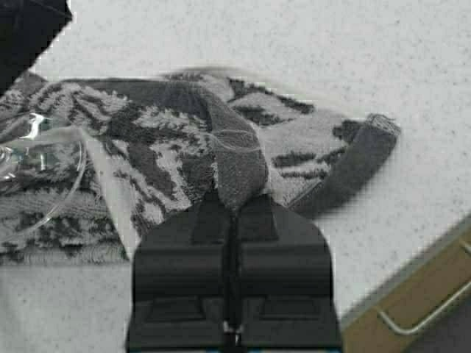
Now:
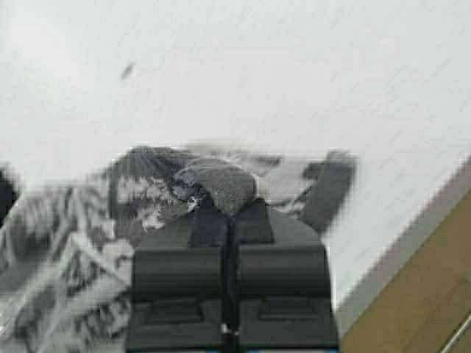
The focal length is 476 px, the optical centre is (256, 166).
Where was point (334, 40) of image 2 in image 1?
out of view
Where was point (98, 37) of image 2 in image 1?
out of view
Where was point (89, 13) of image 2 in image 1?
out of view
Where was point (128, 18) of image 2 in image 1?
out of view
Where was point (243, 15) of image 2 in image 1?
out of view
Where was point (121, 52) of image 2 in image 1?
out of view
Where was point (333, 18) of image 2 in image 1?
out of view
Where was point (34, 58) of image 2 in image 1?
out of view
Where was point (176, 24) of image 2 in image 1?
out of view
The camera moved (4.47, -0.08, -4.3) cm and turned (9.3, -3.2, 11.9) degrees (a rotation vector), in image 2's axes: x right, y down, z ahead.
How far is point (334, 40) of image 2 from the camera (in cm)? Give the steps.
In image 1: out of view, so can't triangulate
Depth by eye ≈ 30.3 cm
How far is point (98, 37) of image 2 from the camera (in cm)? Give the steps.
In image 1: out of view, so can't triangulate
Depth by eye ≈ 41.1 cm
